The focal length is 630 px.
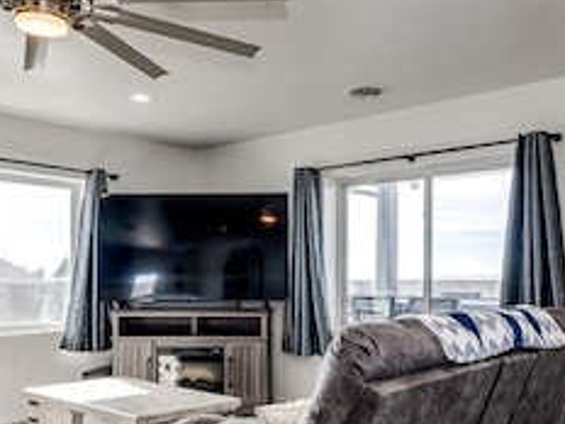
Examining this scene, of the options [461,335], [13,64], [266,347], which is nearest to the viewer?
[461,335]

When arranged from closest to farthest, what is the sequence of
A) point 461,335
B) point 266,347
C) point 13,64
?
point 461,335, point 13,64, point 266,347

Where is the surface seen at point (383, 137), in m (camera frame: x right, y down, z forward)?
(0.79, -0.53, 4.85)

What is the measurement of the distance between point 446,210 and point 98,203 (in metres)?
2.85

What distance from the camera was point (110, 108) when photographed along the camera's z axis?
4919mm

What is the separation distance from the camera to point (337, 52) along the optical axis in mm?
3614

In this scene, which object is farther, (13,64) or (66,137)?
(66,137)

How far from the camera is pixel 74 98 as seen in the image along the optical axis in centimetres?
468

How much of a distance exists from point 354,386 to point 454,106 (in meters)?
3.24

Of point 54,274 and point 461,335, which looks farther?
point 54,274

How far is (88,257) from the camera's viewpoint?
5366mm

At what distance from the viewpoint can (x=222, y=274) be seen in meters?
5.43

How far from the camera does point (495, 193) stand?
4319 mm

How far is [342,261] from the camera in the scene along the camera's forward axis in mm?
5277

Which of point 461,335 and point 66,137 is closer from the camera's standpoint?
point 461,335

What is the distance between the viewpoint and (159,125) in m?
5.44

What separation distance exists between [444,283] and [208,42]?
9.01 ft

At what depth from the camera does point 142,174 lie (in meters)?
5.99

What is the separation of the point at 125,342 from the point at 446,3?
356 centimetres

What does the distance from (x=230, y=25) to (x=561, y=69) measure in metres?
1.97

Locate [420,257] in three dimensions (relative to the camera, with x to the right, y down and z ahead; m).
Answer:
(1.05, 0.36, 4.68)

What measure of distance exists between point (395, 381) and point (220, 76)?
2806mm

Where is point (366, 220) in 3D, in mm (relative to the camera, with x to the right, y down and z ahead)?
(718, 97, 5219)
